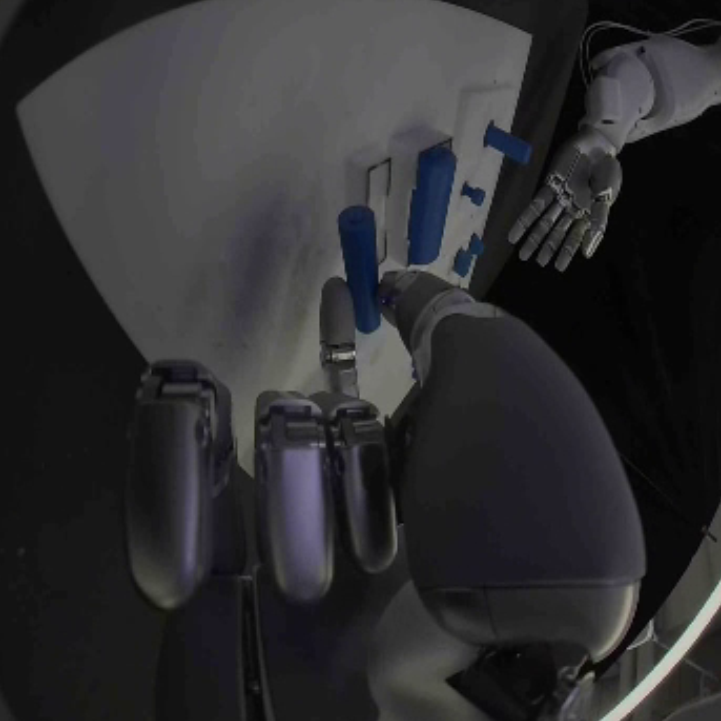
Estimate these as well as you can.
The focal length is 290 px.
Prompt: Can you see whether the point at [173, 152] or the point at [331, 204] is farther from the camera?
Response: That's the point at [331, 204].

Prompt: How far is it from the point at [373, 160] over to the point at [169, 280]?
Response: Just about 11.4 cm.

Prompt: What is the Euclidean distance between the point at [331, 204] and the point at [257, 160]?
Response: My estimate is 4.8 cm.

